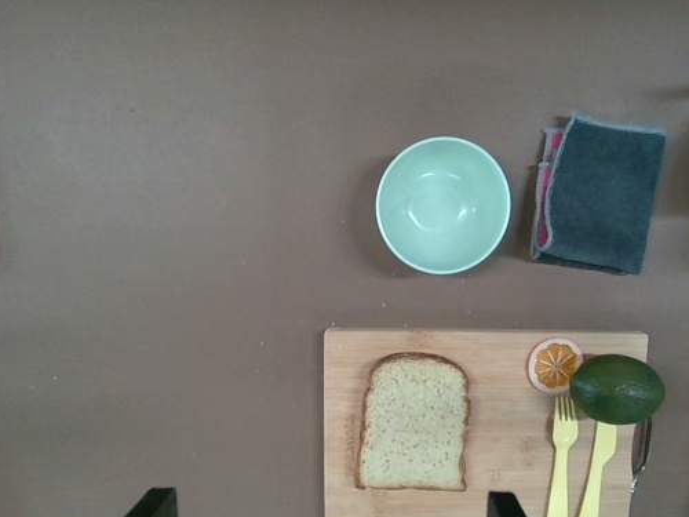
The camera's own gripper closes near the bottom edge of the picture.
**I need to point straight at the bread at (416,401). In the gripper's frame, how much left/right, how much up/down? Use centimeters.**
5.8 to the right; 7.2 down

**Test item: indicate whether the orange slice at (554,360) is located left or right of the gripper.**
right

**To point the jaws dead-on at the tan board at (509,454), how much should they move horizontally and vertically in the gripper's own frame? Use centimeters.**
15.7 to the right; 13.4 down

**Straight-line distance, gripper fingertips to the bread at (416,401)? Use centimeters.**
37.1

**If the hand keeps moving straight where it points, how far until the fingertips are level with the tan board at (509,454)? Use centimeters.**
37.8

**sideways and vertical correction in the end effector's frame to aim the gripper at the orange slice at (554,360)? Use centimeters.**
19.6 to the right; 3.3 down

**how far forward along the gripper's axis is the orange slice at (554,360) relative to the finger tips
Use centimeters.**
36.6

